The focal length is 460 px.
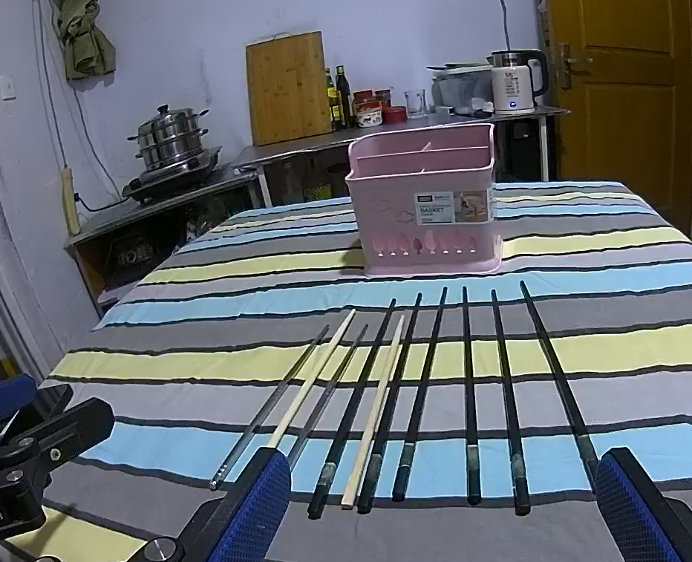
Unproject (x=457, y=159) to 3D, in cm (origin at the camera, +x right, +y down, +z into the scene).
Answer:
(11.1, -12.7, 45.2)

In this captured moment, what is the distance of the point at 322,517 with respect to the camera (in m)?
0.232

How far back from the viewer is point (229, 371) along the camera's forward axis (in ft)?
1.270

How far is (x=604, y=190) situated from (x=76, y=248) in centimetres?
160.3

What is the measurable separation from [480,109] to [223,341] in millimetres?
1509

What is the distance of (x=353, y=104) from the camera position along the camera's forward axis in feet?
5.891

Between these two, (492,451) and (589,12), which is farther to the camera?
(589,12)

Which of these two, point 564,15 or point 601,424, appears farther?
point 564,15

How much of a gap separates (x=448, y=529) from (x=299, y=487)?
9.6cm

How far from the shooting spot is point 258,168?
1464 mm

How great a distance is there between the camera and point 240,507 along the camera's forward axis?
86mm

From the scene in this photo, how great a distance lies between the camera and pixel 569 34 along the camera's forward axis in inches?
57.00

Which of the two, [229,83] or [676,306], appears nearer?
[676,306]

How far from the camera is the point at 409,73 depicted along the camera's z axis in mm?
1801

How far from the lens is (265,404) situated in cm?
33.4

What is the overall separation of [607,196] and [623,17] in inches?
57.25

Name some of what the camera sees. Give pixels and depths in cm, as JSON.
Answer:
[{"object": "table", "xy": [665, 356], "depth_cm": 26.7}, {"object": "pink divided utensil basket", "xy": [422, 205], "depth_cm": 44.2}]

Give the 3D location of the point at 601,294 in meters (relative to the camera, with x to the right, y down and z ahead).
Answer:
(0.221, 0.008, 0.354)
